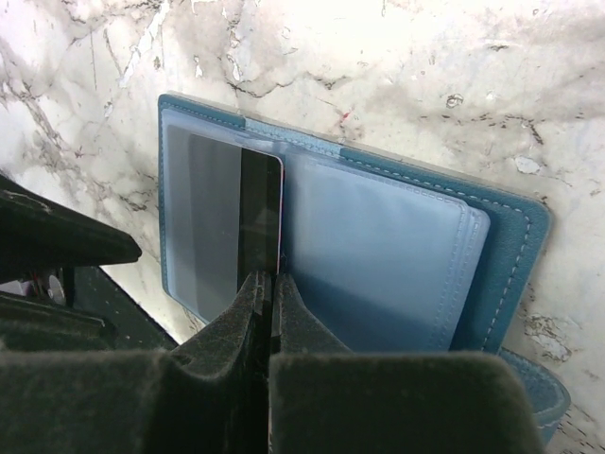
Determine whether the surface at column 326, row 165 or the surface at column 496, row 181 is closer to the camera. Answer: Pretty sure it's the surface at column 496, row 181.
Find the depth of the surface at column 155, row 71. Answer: Its depth is about 0.184 m.
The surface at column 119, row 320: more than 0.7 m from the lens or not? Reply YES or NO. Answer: NO.
